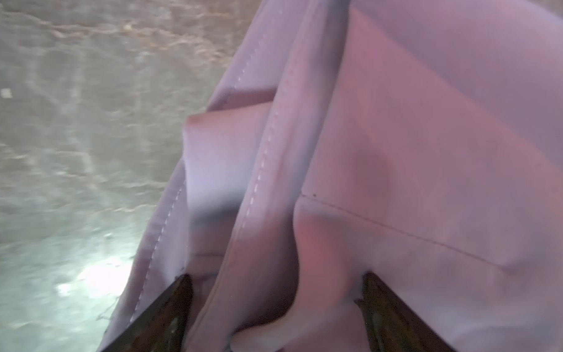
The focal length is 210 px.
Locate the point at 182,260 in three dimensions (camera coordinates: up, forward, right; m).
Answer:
(-0.035, 0.091, -0.044)

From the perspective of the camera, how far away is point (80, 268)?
0.089m

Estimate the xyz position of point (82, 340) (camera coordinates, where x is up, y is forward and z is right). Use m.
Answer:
(-0.069, 0.092, -0.090)

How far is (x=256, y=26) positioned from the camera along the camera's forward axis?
9.3 centimetres

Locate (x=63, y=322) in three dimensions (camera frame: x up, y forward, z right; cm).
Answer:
(-6.0, 9.0, -9.6)

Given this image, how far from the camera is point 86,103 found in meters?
0.085

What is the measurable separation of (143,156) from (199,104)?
0.033 metres

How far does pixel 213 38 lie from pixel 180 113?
0.117 ft

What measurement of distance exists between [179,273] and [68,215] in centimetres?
5.3

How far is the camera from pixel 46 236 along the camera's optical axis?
0.281ft

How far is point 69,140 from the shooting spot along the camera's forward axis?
85mm

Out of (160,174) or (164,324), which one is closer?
(164,324)

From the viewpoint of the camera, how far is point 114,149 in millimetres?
89

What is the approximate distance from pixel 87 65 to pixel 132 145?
0.035 meters

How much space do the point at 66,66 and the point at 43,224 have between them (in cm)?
6.3

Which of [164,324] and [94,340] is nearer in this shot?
[164,324]

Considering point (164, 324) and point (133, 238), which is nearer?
point (164, 324)

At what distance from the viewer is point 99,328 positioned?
0.093 meters

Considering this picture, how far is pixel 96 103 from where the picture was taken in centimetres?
8.6

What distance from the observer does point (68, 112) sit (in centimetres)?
8.4

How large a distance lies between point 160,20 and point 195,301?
0.376 feet
